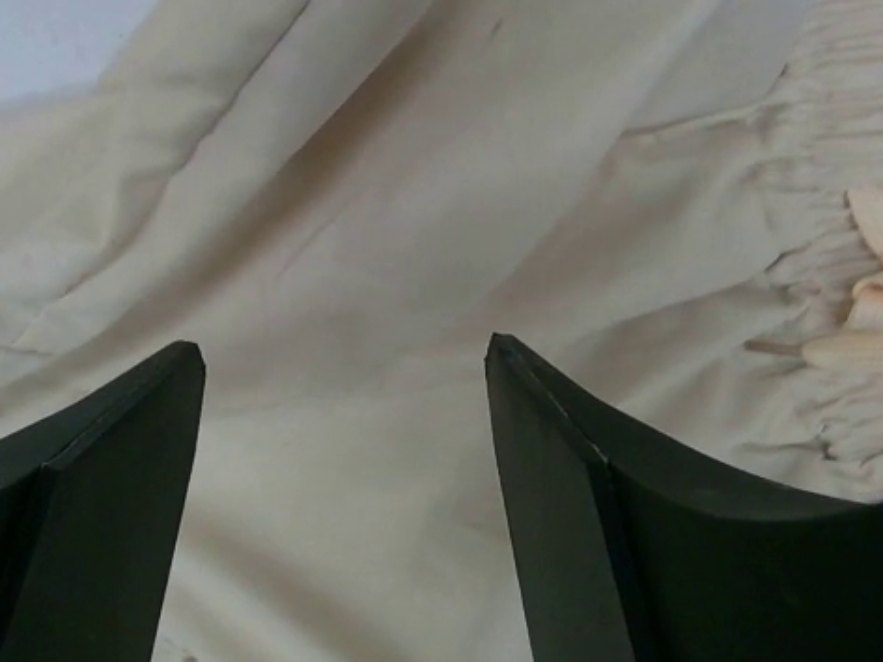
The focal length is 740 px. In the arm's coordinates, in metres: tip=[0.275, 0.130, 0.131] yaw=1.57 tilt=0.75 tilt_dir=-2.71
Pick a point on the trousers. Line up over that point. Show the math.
Trousers: pixel (422, 86)
Where the gripper would land: (463, 259)
Gap right in the picture ≈ -0.014 m
Gap up in the picture ≈ 0.055 m
Picture right, in the arm's axes = (cos(yaw), sin(yaw)) = (cos(1.57), sin(1.57)) = (0.001, 1.000)
Picture up, in the arm's axes = (-sin(yaw), cos(yaw)) = (-1.000, 0.001)
Move = gap right × picture right + gap up × picture up = -0.014 × (0.001, 1.000) + 0.055 × (-1.000, 0.001) = (-0.055, -0.014) m
Target = tip + move = (0.275, 0.130) + (-0.055, -0.014) = (0.220, 0.116) m
Distance to move = √((-0.055)² + (-0.014)²) = 0.057 m
Lined up before the move (within 0.02 m)? 0.057 ≥ 0.02, so no
